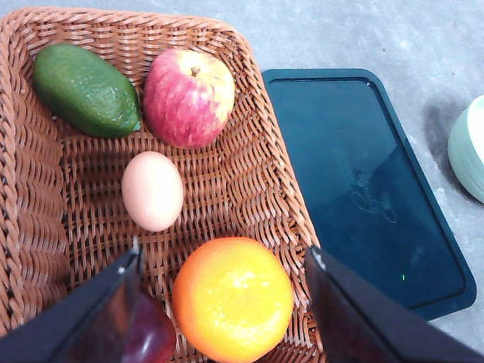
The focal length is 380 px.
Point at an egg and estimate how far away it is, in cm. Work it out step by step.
Position in the image: (152, 189)
Opposite edges: (152, 151), (152, 231)
Size in the image = 231 − 151 = 80 px
Physical size ≈ 5.8 cm
Distance from the camera = focal length × physical size ÷ size in the image = 380 × 5.8 ÷ 80 = 27.6 cm
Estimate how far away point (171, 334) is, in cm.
21.9
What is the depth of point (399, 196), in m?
0.392
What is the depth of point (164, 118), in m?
0.281
